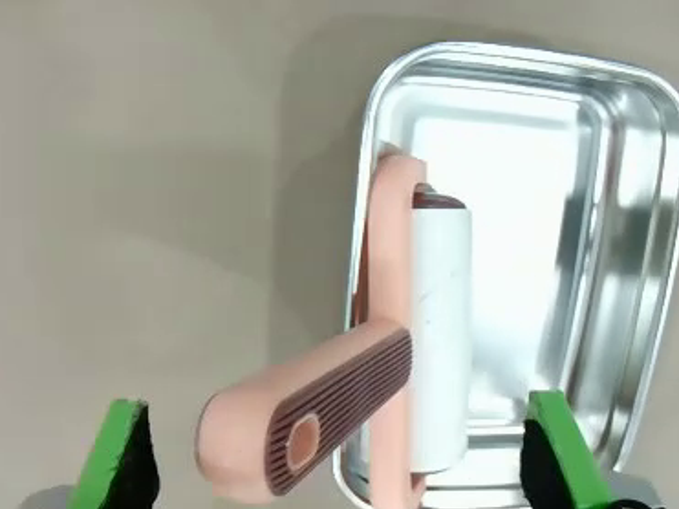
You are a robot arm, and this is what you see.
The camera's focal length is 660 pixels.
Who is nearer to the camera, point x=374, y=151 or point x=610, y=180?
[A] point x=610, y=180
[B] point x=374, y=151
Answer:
[B]
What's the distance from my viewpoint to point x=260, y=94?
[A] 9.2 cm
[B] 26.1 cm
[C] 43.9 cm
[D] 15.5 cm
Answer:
[B]
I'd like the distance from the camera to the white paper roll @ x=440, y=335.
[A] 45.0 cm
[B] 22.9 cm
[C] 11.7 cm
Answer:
[B]
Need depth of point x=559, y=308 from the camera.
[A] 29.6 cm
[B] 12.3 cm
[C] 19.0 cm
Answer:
[A]
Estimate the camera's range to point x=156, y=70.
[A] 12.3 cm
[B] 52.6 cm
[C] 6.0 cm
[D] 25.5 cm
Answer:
[D]
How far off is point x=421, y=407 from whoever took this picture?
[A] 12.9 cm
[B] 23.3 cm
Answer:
[B]
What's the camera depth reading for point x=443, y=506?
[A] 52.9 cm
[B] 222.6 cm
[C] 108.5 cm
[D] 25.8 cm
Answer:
[D]
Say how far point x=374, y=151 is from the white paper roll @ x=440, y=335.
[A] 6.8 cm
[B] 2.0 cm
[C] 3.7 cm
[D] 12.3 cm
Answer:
[A]
